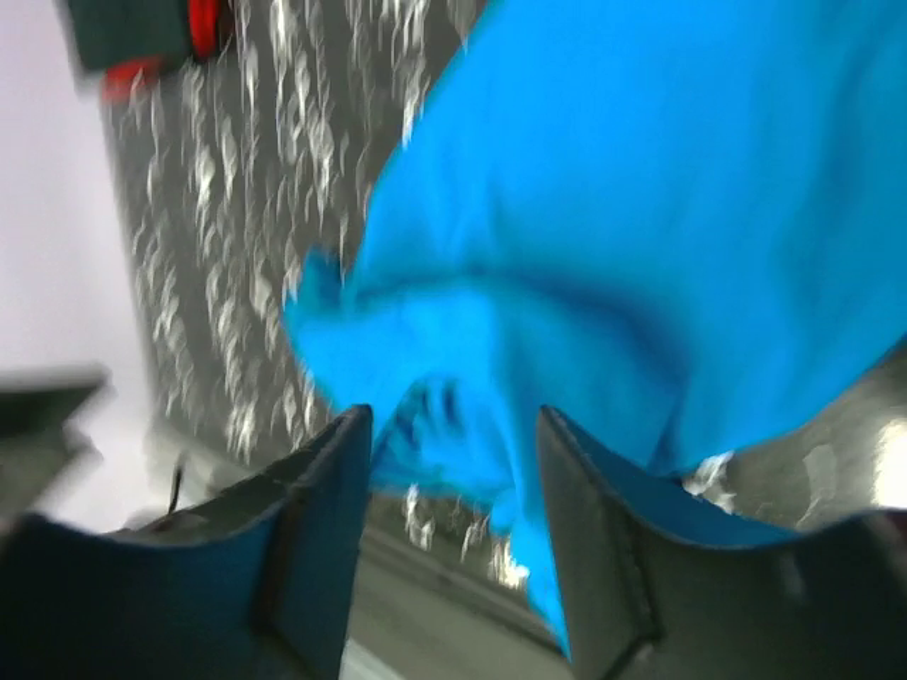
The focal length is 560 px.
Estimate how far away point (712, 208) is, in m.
0.237
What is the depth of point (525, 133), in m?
0.292
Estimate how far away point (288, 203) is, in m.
0.455
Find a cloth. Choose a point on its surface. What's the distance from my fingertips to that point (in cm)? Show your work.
Where the fingertips would meet: at (452, 418), depth ≈ 14.9 cm
Cloth: at (638, 213), depth ≈ 26.0 cm
Forward = object depth - fingertip depth = 26.0 - 14.9 = 11.1 cm
Right of the fingertips ≈ 8.6 cm
Down from the fingertips ≈ -8.2 cm
Total distance = sqrt(forward^2 + right^2 + down^2) = sqrt(11.1^2 + 8.6^2 + (-8.2)^2) = 16.3 cm
